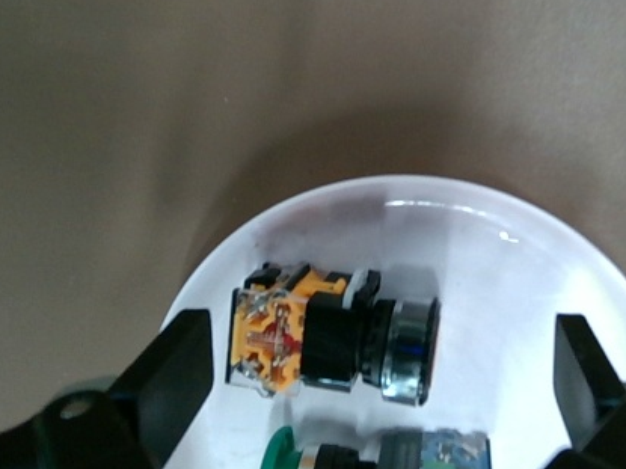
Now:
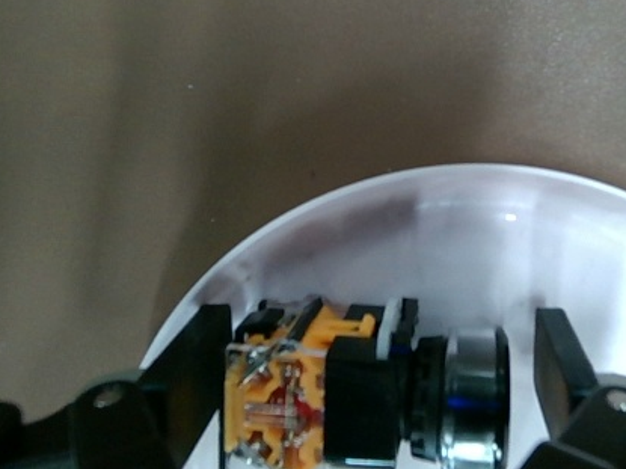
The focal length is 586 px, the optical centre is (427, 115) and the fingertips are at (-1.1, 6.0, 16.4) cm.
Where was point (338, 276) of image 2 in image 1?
[324, 250]
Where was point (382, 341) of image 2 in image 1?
[347, 297]
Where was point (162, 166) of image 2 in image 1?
[204, 157]
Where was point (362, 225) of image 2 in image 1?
[345, 213]
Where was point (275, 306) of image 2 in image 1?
[274, 267]
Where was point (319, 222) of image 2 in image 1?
[312, 208]
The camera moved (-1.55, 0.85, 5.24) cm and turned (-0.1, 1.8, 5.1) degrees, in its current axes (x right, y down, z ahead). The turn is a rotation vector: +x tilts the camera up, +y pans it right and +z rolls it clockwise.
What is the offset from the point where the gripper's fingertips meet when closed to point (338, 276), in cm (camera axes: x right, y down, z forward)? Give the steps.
Same point in image 1: (324, 250)
Lens distortion: small
Without the rotation = (324, 250) rotated by (0.1, -1.8, -5.1) degrees = (317, 259)
Disparity in x = 317 - 338 = -21 px
Pixels from centre = 317 - 427 = -110 px
Depth = (focal length · move right - pixels from centre · move ahead) / disparity = (586 · (-1.55) - (-110) · 5.24) / (-21) = (-908.3 - (-576.4)) / (-21) = -331.9 / (-21) = 15.8 cm
Right of the camera = (x - centre x) · depth / focal length = (338 - 427) · 15.8 / 586 = -2.4 cm
Down from the camera = (y - centre y) · depth / focal length = (276 - 115) · 15.8 / 586 = 4.3 cm
From the fingertips = (right, down, depth) - fingertips = (-2.4, 4.3, 15.8) - (-1.1, 6.0, 16.4) = (-1.3, -1.7, -0.6) cm
Between the fingers? maybe
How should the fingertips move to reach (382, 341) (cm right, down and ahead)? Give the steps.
Same point in image 1: (347, 297)
Lens distortion: small
Without the rotation = (347, 297) rotated by (0.1, -1.8, -5.1) degrees = (345, 304)
Disparity in x = 345 - 382 = -37 px
Pixels from centre = 345 - 427 = -82 px
Depth = (focal length · move right - pixels from centre · move ahead) / disparity = (586 · (-1.55) - (-82) · 5.24) / (-37) = (-908.3 - (-429.68)) / (-37) = -478.62 / (-37) = 12.9 cm
Right of the camera = (x - centre x) · depth / focal length = (382 - 427) · 12.9 / 586 = -1.0 cm
Down from the camera = (y - centre y) · depth / focal length = (341 - 115) · 12.9 / 586 = 5.0 cm
From the fingertips = (right, down, depth) - fingertips = (-1.0, 5.0, 12.9) - (-1.1, 6.0, 16.4) = (0.1, -1.0, -3.5) cm
Between the fingers? maybe
